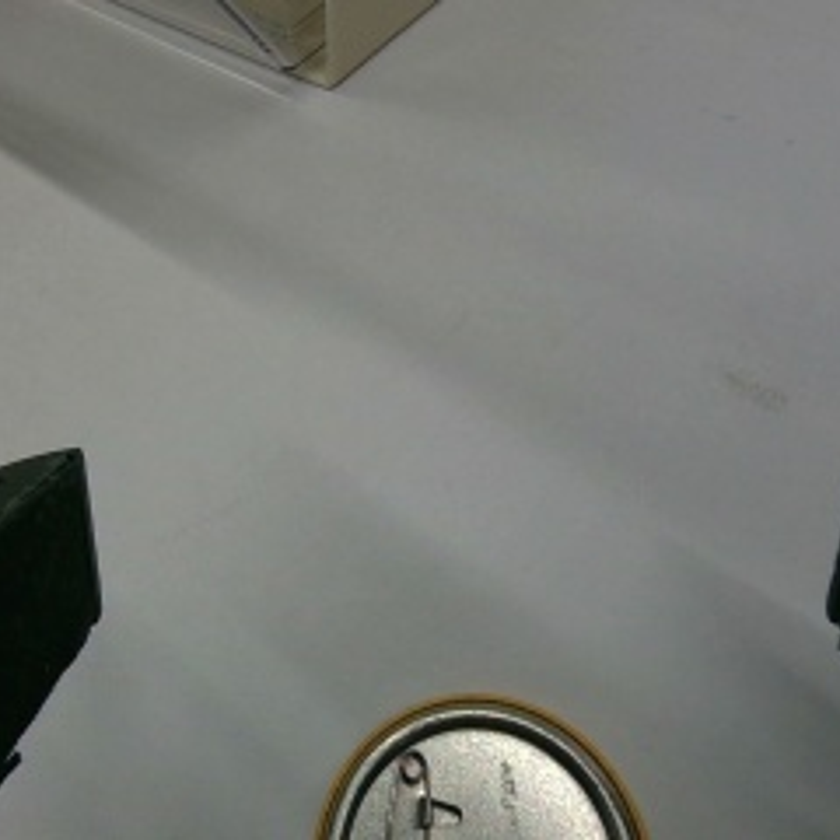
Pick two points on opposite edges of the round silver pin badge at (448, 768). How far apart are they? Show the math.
True size ≈ 3.7 cm
Opposite edges: (344, 768), (610, 768)
Size in pixels = 610 − 344 = 266 px
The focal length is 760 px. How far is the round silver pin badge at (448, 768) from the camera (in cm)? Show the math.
Depth = focal length × true size / size in pixels = 760 × 3.7 / 266 = 10.6 cm
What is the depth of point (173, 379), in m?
0.151
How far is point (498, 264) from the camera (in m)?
0.157
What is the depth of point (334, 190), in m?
0.175
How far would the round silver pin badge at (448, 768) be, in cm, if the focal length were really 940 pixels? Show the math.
Depth = focal length × true size / size in pixels = 940 × 3.7 / 266 = 13.1 cm
